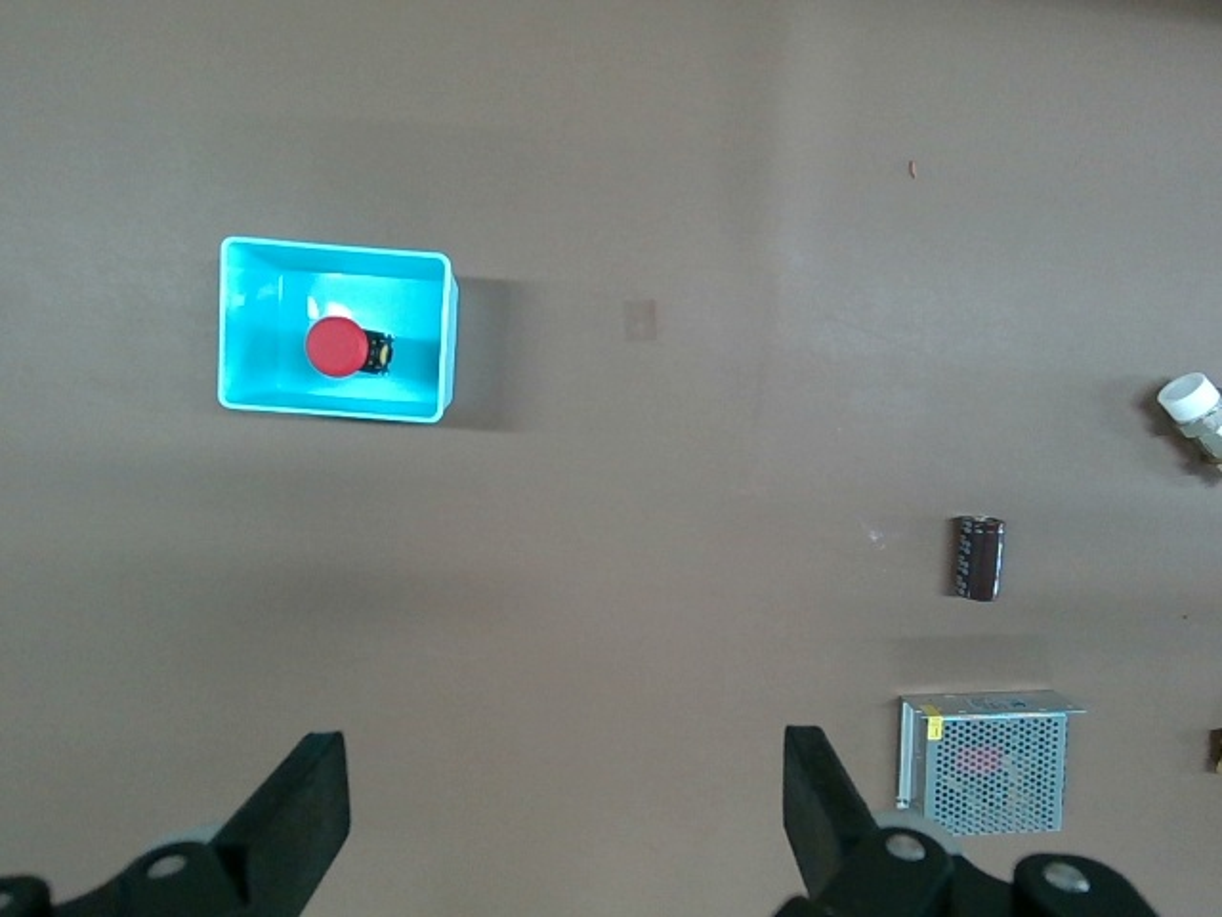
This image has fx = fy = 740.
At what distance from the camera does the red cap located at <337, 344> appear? The depth is 468 millimeters.
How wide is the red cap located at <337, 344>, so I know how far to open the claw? I'd estimate 38 millimeters.
